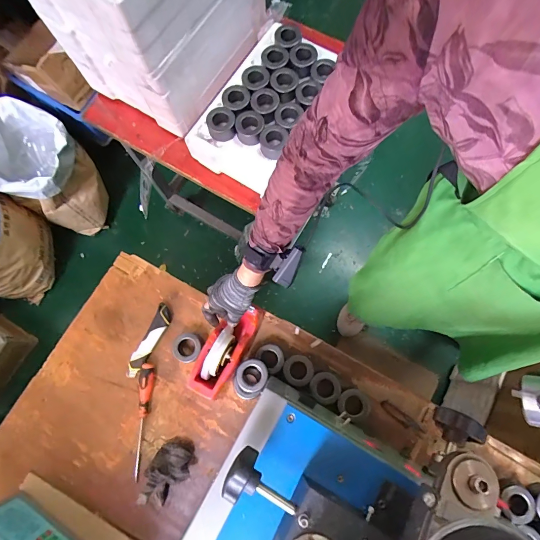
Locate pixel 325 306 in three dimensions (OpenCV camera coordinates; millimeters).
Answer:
(230, 153, 1351)

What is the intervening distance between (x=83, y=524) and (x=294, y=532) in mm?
487

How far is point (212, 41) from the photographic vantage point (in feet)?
2.273

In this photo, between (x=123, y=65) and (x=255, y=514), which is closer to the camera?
(x=255, y=514)

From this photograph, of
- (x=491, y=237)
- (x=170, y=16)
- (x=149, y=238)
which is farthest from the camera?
(x=149, y=238)

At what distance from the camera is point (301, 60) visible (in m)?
0.722

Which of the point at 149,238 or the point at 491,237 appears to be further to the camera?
the point at 149,238

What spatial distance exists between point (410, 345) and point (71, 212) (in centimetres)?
144.9

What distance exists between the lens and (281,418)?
1.620 feet

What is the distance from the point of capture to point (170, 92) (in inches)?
26.06

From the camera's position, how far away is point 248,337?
654 millimetres

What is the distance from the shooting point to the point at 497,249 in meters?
0.424

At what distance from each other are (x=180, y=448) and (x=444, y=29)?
720mm

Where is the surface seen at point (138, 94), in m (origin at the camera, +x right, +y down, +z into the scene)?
(-0.283, -0.379, 0.703)

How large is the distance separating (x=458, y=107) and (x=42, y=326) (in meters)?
1.627

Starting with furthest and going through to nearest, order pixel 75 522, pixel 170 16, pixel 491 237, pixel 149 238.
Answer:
pixel 149 238 → pixel 75 522 → pixel 170 16 → pixel 491 237

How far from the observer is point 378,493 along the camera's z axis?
1.490 feet

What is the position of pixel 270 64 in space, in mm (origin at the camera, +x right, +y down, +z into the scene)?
(1, -453, 719)

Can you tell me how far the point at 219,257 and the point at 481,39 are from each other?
125.5cm

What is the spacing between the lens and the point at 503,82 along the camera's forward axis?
207 mm

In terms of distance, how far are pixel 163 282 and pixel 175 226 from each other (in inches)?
29.63

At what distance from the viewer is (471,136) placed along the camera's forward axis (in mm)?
246

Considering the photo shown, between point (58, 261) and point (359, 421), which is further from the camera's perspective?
point (58, 261)
